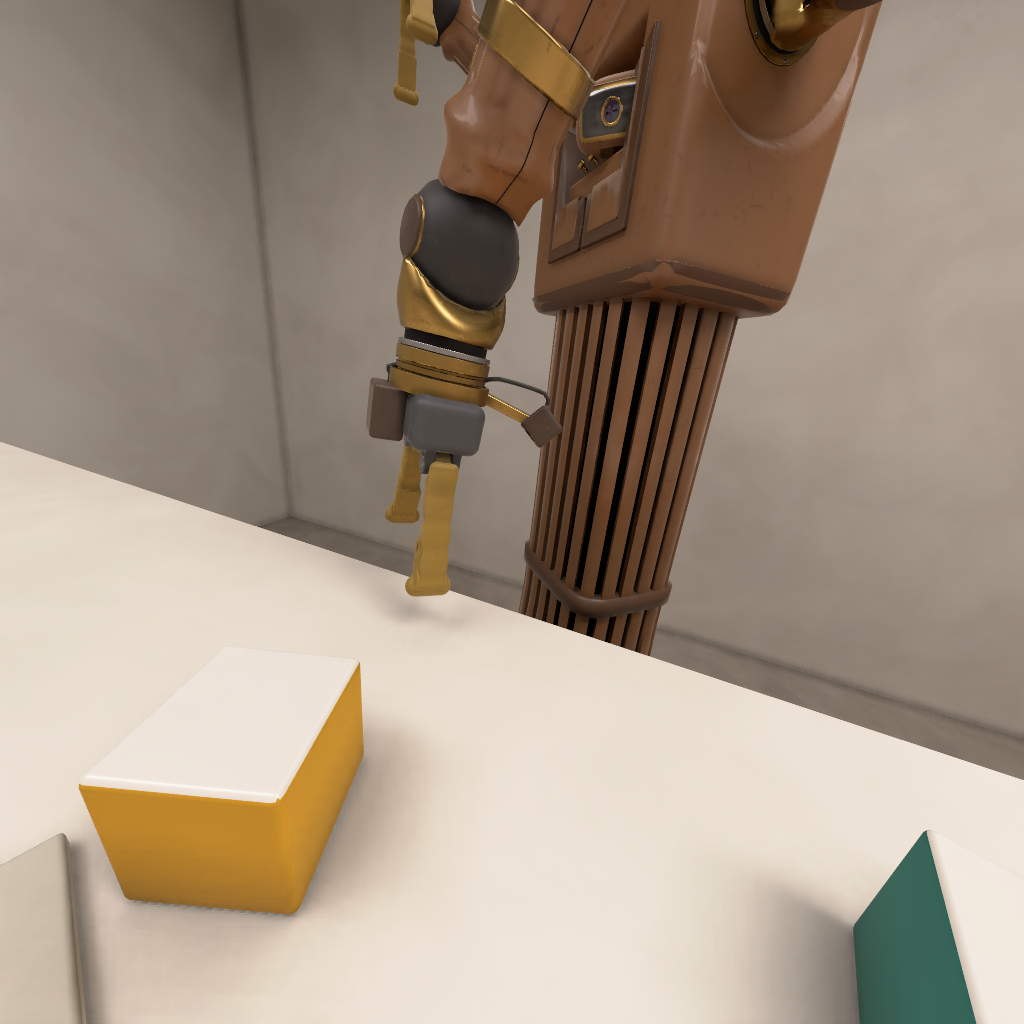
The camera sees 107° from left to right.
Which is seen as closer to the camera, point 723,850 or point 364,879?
point 364,879

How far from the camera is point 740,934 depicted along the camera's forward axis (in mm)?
137

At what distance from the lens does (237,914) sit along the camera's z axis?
12.8 centimetres

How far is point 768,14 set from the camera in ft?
1.191

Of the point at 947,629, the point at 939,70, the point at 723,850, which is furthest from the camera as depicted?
the point at 947,629

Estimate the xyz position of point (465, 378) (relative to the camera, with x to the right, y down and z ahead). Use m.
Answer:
(-0.030, -0.086, 0.242)

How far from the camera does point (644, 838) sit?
0.162 metres

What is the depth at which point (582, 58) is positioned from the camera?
16.2cm

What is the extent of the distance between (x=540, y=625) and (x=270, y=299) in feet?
8.390

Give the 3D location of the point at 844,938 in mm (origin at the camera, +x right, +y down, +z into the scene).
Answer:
(123, 158, 139)

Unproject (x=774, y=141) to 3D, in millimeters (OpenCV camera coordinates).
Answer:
(289, -408, 411)

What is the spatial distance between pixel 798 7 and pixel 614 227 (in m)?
0.214

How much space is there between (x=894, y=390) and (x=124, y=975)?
6.016ft

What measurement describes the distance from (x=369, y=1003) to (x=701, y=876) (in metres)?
0.126

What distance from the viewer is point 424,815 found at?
16.2 cm

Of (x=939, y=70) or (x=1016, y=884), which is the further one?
(x=939, y=70)

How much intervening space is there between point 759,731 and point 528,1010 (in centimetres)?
17.9

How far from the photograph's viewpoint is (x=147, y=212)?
1.547 meters

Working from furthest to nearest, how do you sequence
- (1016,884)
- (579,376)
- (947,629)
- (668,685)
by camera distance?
(947,629)
(579,376)
(668,685)
(1016,884)

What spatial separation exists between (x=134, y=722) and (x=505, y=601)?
167.7 centimetres

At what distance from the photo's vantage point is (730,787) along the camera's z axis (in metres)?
0.188

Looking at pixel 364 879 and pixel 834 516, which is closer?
pixel 364 879

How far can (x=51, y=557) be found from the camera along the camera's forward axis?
0.312 m
